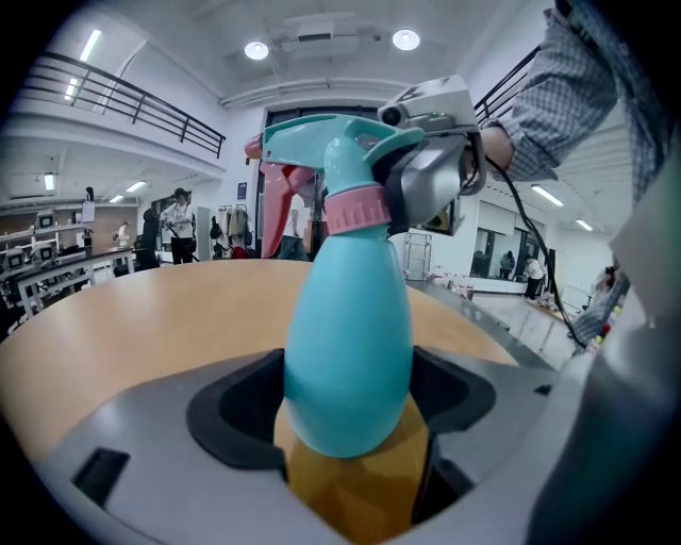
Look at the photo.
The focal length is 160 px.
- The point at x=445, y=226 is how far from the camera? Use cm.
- Roughly 12.3cm.
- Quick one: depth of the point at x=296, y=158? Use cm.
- I'd say 8.5cm.
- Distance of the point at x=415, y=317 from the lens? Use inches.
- Looks like 10.0in.
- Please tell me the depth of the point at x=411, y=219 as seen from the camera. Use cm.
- Approximately 7.2cm.
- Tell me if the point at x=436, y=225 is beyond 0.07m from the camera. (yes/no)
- yes
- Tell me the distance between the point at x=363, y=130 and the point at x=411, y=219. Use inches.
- Best guess: 2.1in.
